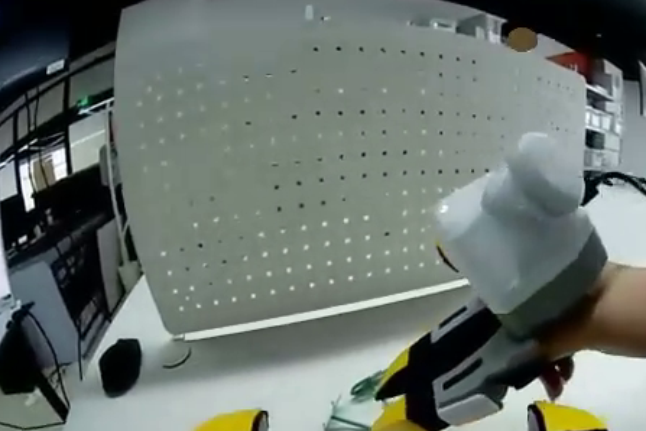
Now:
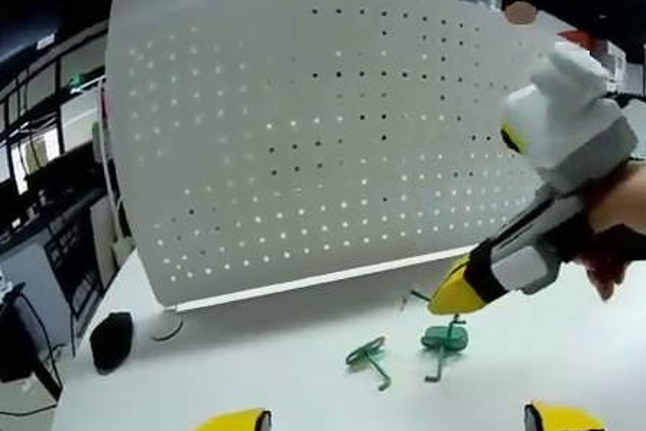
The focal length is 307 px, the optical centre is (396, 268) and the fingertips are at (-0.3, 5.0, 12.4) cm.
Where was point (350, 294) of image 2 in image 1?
[353, 327]
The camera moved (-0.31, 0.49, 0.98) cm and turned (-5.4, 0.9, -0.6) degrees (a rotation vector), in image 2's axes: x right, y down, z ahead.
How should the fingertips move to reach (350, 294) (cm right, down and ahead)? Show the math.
Same point in image 1: (353, 327)
Lens distortion: small
Corrected for the turn = (353, 327) rotated by (5.4, -0.9, 0.6) degrees = (348, 297)
Disparity in y = 297 − 294 = 3 px, too small to triangulate
Estimated depth ≈ 37.8 cm
Right of the camera = (x − centre x) × depth ÷ focal length = (350 − 396) × 37.8 ÷ 307 = -5.7 cm
Down from the camera = (y − centre y) × depth ÷ focal length = (294 − 268) × 37.8 ÷ 307 = 3.2 cm
Offset = (right, down, depth) − fingertips = (-5.7, 3.2, 37.8) − (-0.3, 5.0, 12.4) = (-5.4, -1.8, 25.4) cm
Would the fingertips close on that exact spot? no
